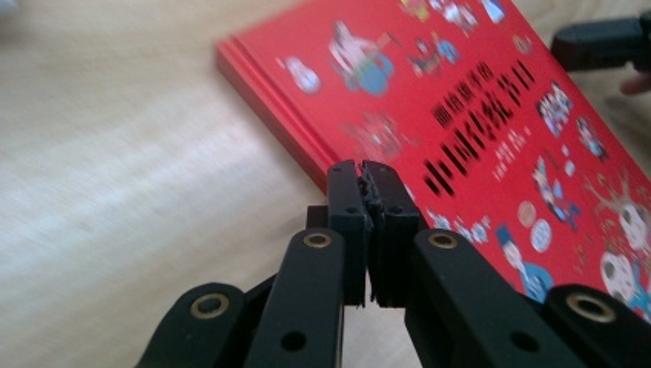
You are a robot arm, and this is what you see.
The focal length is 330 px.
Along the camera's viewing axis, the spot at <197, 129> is 11.3 cm out.
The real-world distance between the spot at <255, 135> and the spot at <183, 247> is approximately 4.6 cm.
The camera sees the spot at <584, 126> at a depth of 19.4 cm.
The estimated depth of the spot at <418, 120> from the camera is 14.0 cm.
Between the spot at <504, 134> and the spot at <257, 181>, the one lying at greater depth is the spot at <504, 134>.
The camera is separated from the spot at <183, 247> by 10.2 cm.
